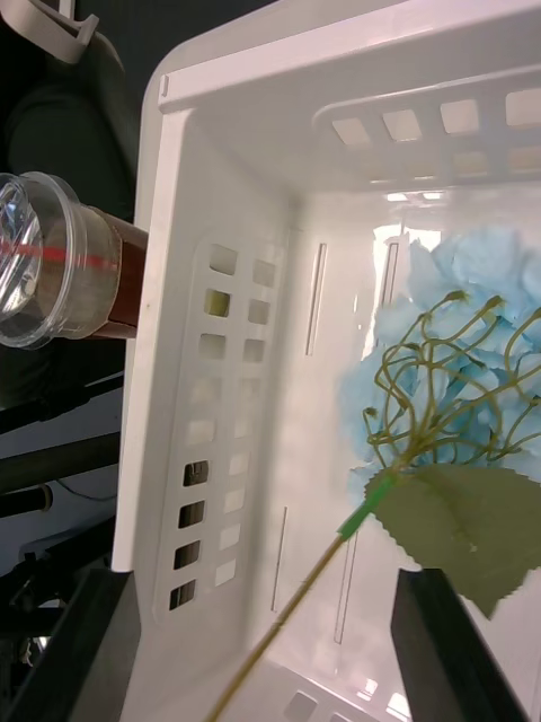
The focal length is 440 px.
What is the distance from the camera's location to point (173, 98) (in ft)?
0.70

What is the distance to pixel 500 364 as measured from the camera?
0.23 m

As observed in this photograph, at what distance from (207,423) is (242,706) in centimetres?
17.3

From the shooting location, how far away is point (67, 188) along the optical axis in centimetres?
22.3

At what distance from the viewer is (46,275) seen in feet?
0.71

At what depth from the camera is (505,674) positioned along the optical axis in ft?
0.75

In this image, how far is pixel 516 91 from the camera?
0.558 ft

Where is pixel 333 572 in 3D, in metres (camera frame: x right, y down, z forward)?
(0.042, 0.135, 0.281)

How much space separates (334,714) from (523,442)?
200 mm

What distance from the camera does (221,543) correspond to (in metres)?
0.29

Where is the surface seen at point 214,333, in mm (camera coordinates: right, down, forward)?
(-31, -16, 257)

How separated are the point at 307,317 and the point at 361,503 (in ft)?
0.40

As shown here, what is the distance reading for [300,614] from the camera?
0.29 m

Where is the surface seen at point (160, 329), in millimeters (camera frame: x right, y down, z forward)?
(-55, -16, 226)

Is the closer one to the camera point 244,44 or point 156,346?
point 156,346

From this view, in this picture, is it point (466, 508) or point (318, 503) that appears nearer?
point (466, 508)

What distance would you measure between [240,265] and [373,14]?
13.8cm

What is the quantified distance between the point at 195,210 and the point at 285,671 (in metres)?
0.30

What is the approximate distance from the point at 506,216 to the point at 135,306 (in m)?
0.21

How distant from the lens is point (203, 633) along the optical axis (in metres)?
0.28
